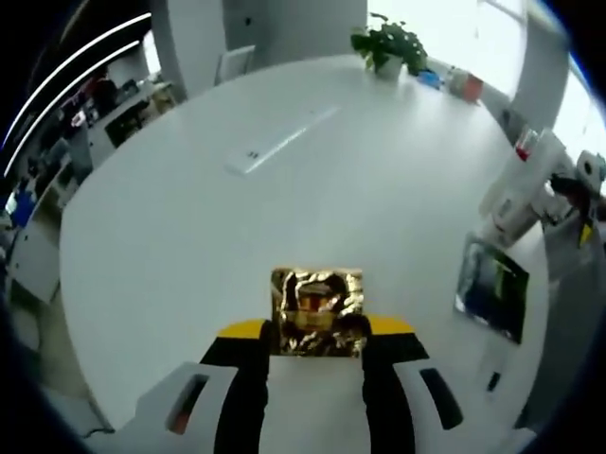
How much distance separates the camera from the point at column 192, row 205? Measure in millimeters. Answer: The estimated depth of the point at column 192, row 205 from the camera is 252 millimeters.
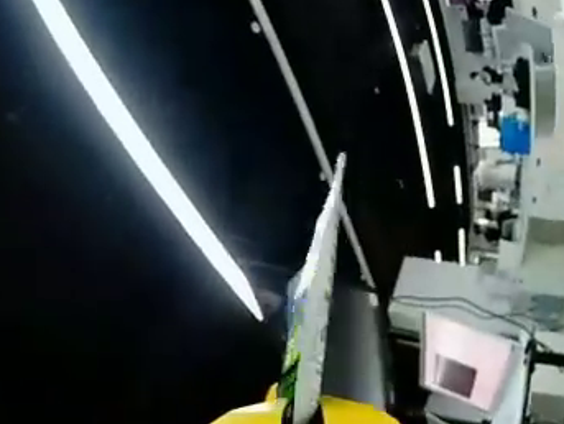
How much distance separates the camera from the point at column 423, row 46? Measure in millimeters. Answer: The estimated depth of the point at column 423, row 46 from the camera is 4957 millimeters.
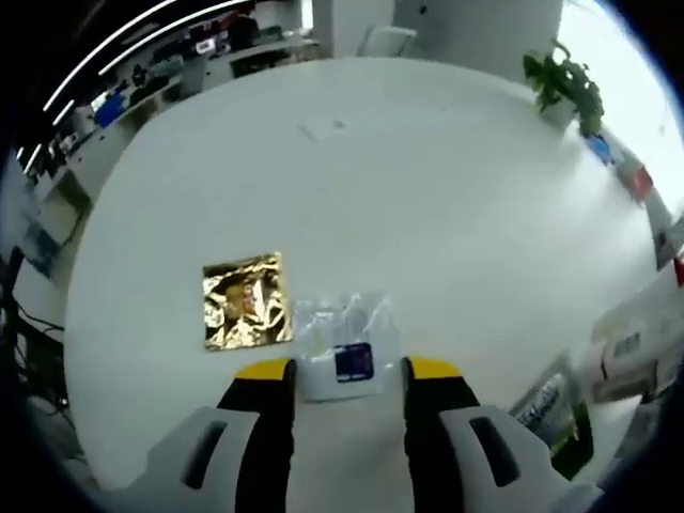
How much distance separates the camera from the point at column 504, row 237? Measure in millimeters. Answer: The estimated depth of the point at column 504, row 237 from the camera is 171 millimeters.
